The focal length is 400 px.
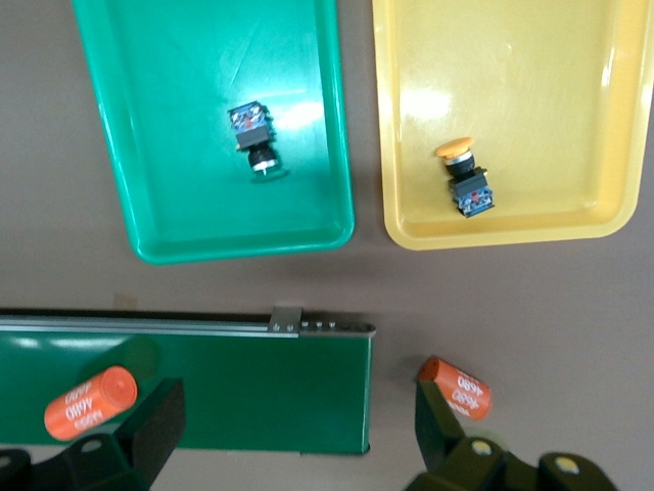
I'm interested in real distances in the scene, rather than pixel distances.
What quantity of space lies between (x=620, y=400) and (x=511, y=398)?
13.9 cm

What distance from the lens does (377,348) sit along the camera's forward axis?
1.624 feet

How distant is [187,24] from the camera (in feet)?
1.32

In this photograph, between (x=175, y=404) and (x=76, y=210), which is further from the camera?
(x=76, y=210)

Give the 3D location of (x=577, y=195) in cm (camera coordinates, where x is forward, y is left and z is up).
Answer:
(43.8, -27.7, 5.7)

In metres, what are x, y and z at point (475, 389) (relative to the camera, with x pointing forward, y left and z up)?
(0.473, -0.176, -0.171)

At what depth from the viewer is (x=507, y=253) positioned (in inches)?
18.01

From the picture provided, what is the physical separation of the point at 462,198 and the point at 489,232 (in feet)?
0.17

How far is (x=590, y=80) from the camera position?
0.40 m

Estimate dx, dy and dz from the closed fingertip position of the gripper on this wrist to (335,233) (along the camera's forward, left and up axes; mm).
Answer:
(278, -18, 75)

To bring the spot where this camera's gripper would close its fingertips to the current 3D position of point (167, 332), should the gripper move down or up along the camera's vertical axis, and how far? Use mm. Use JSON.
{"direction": "down", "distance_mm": 32}

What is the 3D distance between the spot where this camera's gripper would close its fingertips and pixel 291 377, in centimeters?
28.4

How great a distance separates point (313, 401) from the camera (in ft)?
1.45

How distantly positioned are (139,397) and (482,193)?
17.27 inches

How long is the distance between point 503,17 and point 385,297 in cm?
31.9

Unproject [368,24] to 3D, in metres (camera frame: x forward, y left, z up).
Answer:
(0.397, -0.039, 0.225)

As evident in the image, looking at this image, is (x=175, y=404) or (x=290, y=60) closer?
(x=175, y=404)

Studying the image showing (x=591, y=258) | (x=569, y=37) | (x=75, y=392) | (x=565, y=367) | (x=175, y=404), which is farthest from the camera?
(x=565, y=367)

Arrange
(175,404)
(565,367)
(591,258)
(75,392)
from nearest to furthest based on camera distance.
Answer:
(175,404) → (75,392) → (591,258) → (565,367)

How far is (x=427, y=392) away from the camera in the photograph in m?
0.14

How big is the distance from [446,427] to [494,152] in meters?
0.38

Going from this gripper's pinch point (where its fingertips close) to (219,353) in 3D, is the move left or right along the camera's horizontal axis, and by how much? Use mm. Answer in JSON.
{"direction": "left", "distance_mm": 108}

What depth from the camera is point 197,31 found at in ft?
1.32

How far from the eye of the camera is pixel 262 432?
1.477ft

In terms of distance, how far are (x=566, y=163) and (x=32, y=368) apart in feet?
2.07

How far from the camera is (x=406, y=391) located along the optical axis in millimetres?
511
